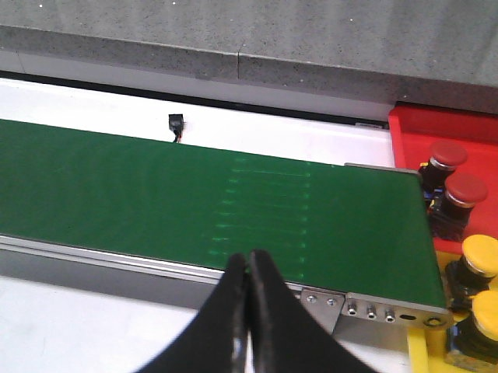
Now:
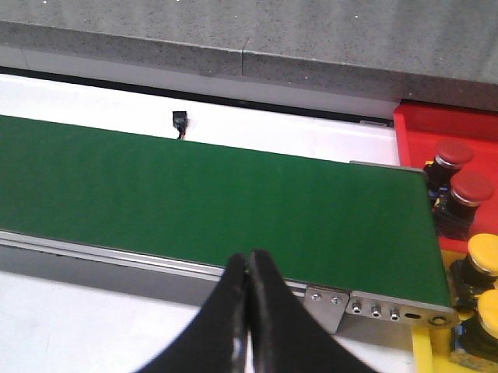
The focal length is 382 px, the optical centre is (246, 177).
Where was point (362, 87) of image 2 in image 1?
[358, 89]
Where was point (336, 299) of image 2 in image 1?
[331, 301]
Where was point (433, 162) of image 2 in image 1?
[428, 163]
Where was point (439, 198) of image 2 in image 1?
[434, 200]
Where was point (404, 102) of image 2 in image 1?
[398, 105]
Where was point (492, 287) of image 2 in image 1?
[487, 288]
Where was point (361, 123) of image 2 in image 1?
[356, 125]
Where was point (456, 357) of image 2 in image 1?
[452, 358]
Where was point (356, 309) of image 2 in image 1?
[352, 311]
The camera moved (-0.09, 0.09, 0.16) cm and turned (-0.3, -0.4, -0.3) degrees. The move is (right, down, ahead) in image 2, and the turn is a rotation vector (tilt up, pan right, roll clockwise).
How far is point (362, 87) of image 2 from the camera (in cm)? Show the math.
Same point in image 1: (358, 89)
Lens distortion: small
With the camera's turn undone = (358, 89) rotated by (0.3, 0.4, 0.3) degrees = (362, 87)
Disparity in x = 362 - 362 = 0 px, too small to triangulate
Depth: about 51.3 cm
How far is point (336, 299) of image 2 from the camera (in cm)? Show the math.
Same point in image 1: (331, 301)
Lens distortion: small
With the camera's turn undone = (331, 301) rotated by (0.3, 0.4, 0.3) degrees = (333, 299)
Disparity in x = 333 - 336 = -3 px, too small to triangulate
Depth: about 30.0 cm
